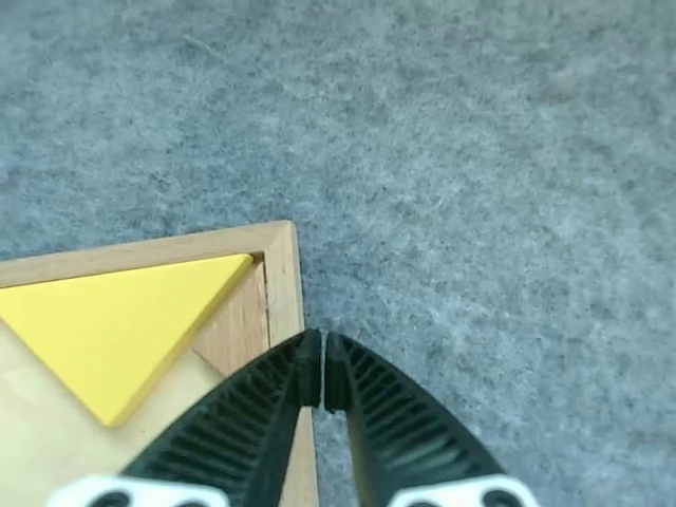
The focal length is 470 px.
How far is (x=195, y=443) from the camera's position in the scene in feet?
0.28

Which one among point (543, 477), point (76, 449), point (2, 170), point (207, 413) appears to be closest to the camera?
point (207, 413)

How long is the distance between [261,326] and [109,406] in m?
0.05

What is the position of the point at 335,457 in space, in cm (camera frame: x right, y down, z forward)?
(-0.4, 6.1, 14.3)

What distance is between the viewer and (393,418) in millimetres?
92

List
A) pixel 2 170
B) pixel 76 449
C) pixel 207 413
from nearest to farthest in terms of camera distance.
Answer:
pixel 207 413
pixel 76 449
pixel 2 170

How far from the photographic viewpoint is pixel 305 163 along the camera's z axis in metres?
0.17

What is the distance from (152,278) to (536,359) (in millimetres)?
122

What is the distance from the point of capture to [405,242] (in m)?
0.15

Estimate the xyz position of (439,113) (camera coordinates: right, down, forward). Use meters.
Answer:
(0.030, -0.048, 0.162)

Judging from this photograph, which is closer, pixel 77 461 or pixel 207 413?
pixel 207 413

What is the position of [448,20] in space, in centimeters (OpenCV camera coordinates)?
(3.5, -8.3, 16.9)

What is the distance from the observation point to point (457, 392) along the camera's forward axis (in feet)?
0.47

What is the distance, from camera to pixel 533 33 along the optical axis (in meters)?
0.16

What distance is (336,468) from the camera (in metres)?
0.14

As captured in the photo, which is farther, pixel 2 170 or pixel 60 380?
pixel 2 170

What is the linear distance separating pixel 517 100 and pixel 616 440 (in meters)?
0.11

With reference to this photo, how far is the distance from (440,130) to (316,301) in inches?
2.78

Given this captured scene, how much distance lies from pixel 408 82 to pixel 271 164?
0.181 feet

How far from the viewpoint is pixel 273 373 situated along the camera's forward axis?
107 millimetres

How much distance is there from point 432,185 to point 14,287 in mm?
145

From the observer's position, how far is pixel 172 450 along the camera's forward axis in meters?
0.08

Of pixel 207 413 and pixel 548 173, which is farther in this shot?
pixel 548 173
